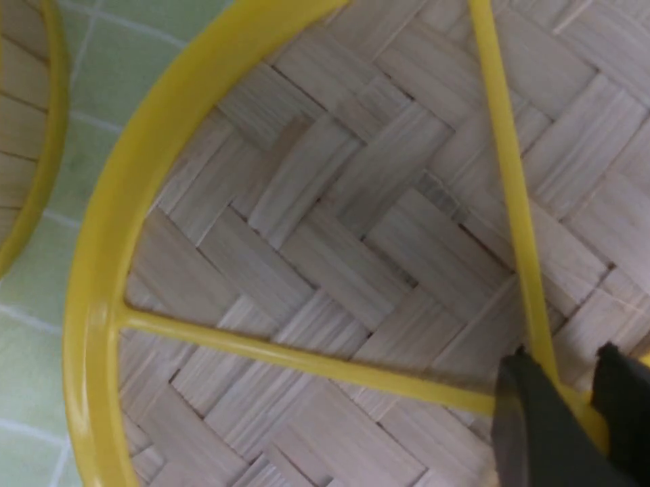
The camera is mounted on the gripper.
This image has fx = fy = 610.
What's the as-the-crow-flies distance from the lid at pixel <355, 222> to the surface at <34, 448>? 16.6 cm.
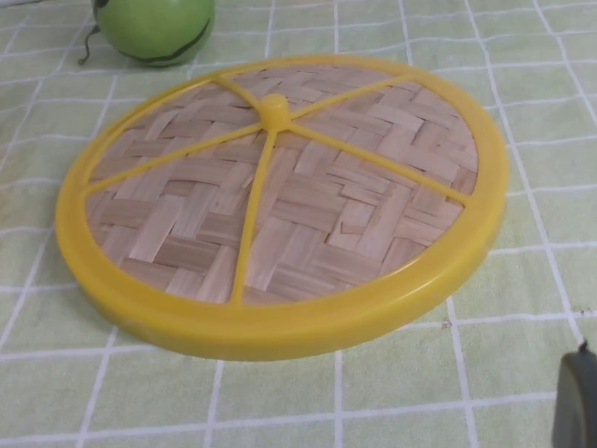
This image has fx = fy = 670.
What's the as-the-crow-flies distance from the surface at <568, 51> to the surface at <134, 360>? 32.1 cm.
